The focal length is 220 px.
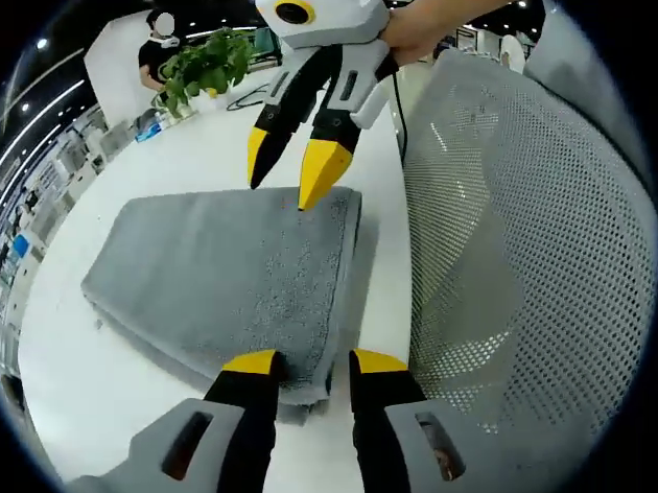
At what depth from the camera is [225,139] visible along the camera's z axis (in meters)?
0.368

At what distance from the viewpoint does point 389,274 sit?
6.57 inches

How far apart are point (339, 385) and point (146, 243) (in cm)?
22.5

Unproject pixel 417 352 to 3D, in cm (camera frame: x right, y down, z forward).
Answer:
(6.3, 7.4, 13.5)

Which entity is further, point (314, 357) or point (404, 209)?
point (404, 209)

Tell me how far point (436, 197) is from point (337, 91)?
141 millimetres

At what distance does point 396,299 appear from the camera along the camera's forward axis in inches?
6.05

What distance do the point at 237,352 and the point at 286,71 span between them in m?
0.211

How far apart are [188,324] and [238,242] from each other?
0.251 ft

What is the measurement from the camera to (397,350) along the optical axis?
0.431 ft

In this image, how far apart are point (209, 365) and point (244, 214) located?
12.9 centimetres

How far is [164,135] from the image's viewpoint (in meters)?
0.537

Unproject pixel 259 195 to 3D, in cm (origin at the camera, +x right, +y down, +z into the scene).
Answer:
(-6.5, -4.8, 19.8)

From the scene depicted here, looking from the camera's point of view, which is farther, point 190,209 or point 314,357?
point 190,209

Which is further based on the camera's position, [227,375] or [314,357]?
[314,357]

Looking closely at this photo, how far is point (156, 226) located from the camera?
189 mm

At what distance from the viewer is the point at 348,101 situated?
0.118m

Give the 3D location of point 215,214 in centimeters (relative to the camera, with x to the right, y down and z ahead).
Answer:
(-10.7, -3.1, 18.9)

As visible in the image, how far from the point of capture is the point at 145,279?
149 millimetres

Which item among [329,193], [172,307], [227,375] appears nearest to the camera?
[227,375]

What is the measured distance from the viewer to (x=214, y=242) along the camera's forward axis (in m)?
0.171

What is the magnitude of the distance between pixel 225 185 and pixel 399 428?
0.982 ft

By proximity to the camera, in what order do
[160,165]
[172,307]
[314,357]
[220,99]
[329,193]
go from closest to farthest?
[314,357], [172,307], [329,193], [160,165], [220,99]
